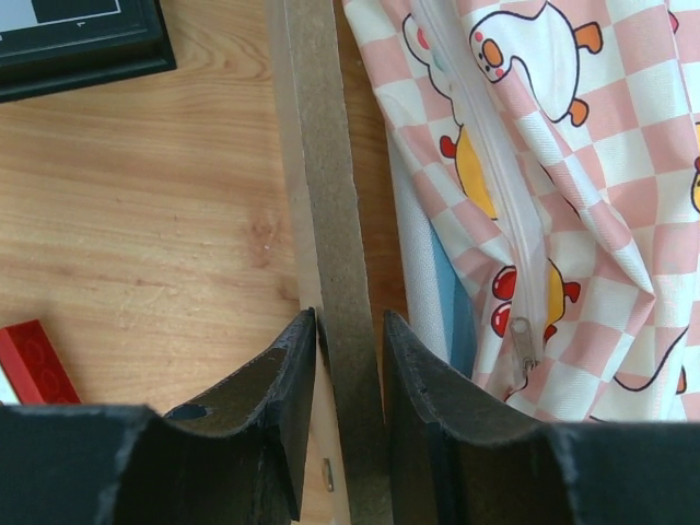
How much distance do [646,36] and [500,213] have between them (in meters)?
0.07

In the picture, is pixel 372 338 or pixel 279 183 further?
pixel 279 183

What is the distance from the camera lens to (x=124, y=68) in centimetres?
24.8

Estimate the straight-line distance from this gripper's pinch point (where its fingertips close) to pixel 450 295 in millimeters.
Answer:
44

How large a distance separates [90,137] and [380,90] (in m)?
0.17

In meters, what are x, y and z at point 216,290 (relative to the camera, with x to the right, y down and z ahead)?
(-0.074, 0.015, 0.261)

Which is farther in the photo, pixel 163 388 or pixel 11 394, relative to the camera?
pixel 163 388

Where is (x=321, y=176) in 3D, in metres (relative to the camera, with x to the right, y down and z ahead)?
(-0.007, -0.022, 0.120)

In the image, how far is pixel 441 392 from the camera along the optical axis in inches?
3.38

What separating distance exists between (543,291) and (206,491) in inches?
5.60

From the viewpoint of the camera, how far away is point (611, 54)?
0.15 metres

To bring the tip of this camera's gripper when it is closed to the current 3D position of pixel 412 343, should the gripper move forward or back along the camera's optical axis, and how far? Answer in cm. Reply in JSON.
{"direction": "back", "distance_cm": 3.6}

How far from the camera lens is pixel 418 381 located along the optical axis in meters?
0.09

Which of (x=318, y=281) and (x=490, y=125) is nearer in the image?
(x=318, y=281)

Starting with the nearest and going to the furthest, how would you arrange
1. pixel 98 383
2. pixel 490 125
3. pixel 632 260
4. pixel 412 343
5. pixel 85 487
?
pixel 85 487
pixel 412 343
pixel 632 260
pixel 490 125
pixel 98 383

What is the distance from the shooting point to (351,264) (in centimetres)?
12.0

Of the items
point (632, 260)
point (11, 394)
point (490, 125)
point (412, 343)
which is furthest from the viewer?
point (11, 394)

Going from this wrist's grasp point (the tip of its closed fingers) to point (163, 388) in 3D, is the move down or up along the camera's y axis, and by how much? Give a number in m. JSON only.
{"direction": "down", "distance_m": 0.050}

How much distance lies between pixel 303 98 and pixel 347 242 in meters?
0.04

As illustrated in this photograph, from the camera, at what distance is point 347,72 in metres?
0.27

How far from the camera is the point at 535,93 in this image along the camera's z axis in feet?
0.48

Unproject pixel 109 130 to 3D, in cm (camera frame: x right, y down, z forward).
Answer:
(-12.8, -7.0, 25.2)

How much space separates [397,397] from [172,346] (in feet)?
0.63

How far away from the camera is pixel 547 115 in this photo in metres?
0.15

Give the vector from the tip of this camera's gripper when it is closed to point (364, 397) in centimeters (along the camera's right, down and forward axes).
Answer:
(0.4, 1.6, -2.9)

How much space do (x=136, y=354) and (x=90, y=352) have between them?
0.02 meters

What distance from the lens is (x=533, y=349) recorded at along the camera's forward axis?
159 millimetres
